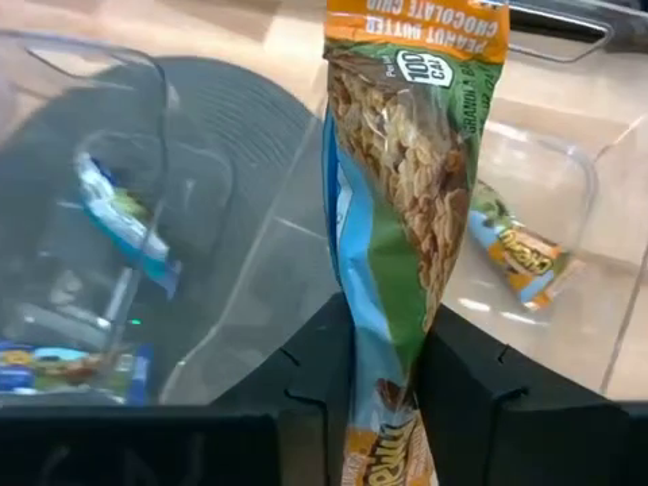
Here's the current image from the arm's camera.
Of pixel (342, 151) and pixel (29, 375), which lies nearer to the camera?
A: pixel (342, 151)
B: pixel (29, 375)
A
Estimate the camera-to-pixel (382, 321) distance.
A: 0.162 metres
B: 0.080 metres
B
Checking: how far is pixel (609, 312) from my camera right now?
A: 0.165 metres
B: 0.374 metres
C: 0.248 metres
C
